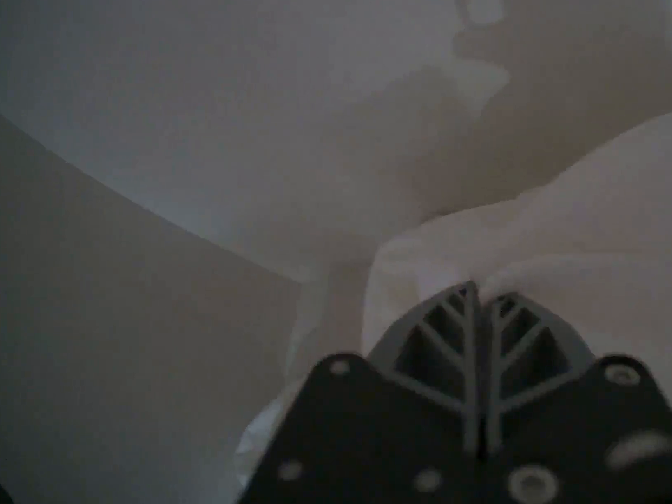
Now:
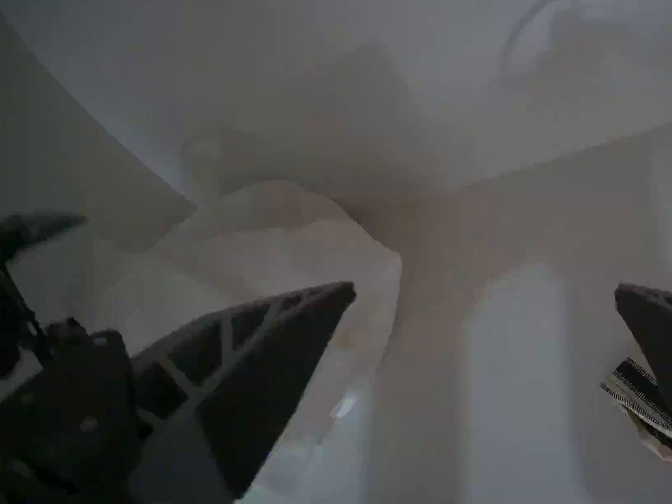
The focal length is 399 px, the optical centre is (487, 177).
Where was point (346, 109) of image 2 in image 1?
[396, 144]
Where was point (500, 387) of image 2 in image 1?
hidden
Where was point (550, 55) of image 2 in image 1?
[644, 59]
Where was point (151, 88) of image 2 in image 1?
[155, 147]
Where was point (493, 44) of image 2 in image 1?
[576, 54]
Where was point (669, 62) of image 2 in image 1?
out of view
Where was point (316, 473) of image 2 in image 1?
out of view
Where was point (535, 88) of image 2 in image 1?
[623, 97]
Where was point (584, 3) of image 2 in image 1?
out of view
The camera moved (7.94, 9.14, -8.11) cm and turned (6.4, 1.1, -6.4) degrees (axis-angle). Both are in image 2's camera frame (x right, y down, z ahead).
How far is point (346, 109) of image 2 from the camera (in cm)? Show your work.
In image 1: (396, 144)
Lens distortion: small
Without the rotation = (396, 144) rotated by (-6.4, -1.1, 6.4) degrees = (390, 178)
Parallax in y = 178 - 109 = 69 px
Pixels from centre = 178 - 177 = 1 px
Depth = (focal length · move down - pixels from centre · move ahead) / parallax = (399 · 9.14 - 1 · (-8.11)) / 69 = (3646.86 - (-8.11)) / 69 = 3654.97 / 69 = 53.0 cm
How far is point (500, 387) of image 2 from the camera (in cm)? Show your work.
In image 1: hidden, so can't triangulate
Depth ≈ 40.3 cm
